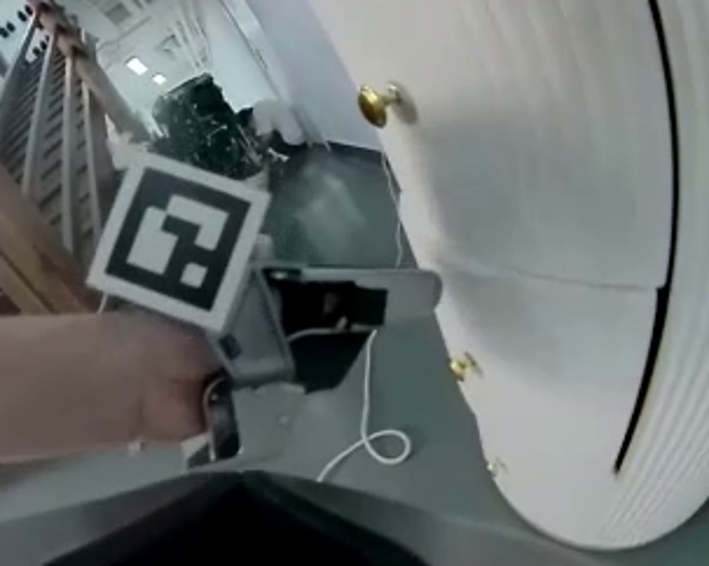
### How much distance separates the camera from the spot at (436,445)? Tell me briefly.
65.8 centimetres or so.

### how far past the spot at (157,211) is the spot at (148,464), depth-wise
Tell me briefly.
About 71.0 centimetres.

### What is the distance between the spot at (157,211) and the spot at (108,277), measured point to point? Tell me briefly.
The distance is about 3.6 centimetres.

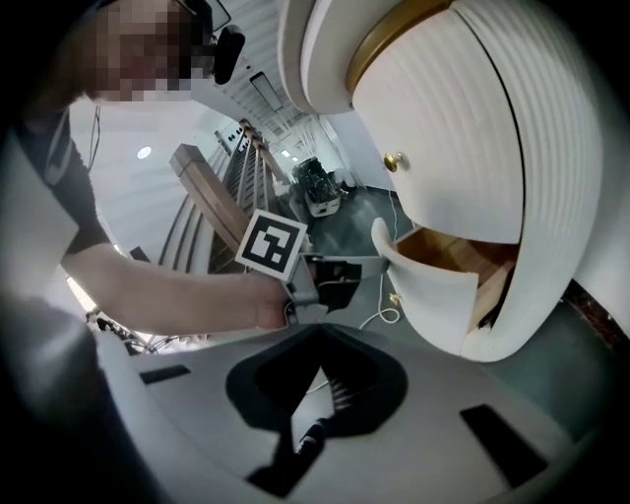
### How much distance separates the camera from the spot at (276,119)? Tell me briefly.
279.0 centimetres or so.

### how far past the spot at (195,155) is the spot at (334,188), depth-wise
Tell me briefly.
About 235.9 centimetres.

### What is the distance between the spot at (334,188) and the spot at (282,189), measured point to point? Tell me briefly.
The distance is about 126.9 centimetres.

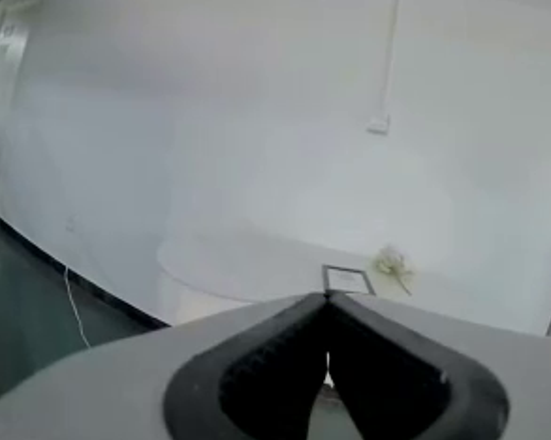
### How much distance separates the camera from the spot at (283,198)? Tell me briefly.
129.1 centimetres or so.

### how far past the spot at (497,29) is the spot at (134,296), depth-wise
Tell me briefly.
About 83.2 centimetres.

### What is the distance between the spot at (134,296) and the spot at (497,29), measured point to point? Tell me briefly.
The distance is about 239.9 centimetres.

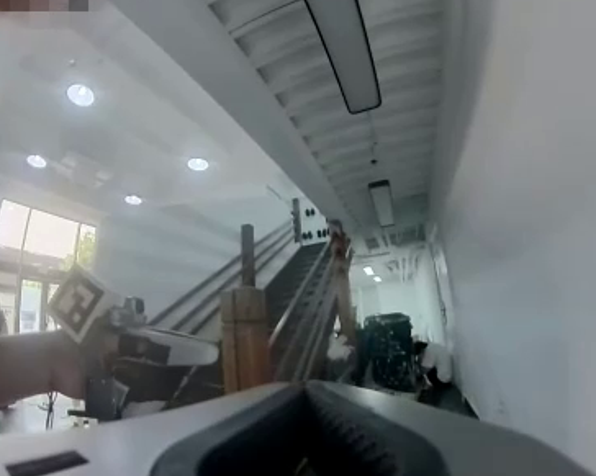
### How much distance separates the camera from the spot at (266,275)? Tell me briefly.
408.3 centimetres or so.

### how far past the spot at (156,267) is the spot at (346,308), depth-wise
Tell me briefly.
About 51.8 centimetres.

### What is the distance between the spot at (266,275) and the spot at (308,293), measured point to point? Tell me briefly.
The distance is about 222.1 centimetres.

